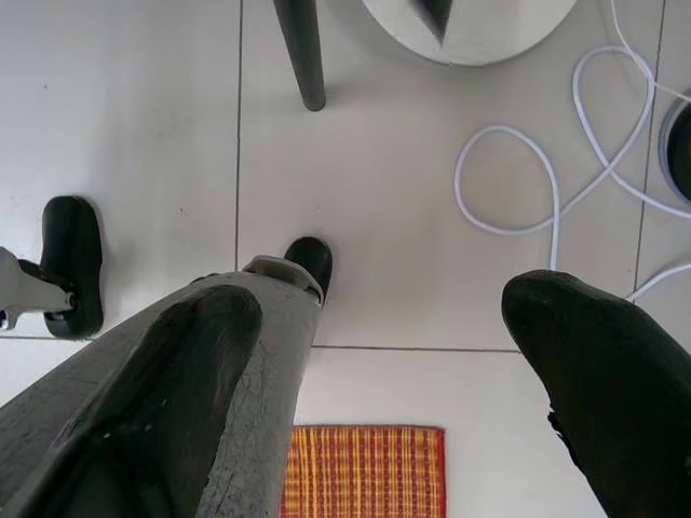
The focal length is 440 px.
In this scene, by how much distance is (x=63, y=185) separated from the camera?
596 millimetres

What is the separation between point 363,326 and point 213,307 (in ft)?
1.760

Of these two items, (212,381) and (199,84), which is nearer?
(212,381)

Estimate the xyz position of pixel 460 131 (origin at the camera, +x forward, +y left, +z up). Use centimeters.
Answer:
(60.2, -16.2, 17.1)

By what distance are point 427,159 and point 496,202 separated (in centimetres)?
11.4

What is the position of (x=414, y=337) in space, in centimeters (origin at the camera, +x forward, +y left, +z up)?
(60.5, -9.8, -11.6)

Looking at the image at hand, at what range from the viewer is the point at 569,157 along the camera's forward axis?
60.7cm

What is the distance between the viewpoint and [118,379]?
0.063 m

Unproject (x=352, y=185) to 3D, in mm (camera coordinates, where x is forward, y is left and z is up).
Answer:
(600, -11, 95)

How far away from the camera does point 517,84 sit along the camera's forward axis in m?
0.602

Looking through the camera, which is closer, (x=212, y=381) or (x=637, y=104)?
(x=212, y=381)

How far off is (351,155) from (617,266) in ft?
1.335

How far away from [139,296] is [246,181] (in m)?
0.221

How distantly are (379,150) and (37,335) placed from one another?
1.857 feet

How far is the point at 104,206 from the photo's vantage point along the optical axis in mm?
600

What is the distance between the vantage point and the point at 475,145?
23.72 inches

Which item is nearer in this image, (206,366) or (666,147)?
(206,366)

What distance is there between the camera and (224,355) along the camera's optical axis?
8.3cm

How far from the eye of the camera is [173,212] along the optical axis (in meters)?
0.600

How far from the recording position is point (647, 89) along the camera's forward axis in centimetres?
60.5

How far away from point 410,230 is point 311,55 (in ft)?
0.933
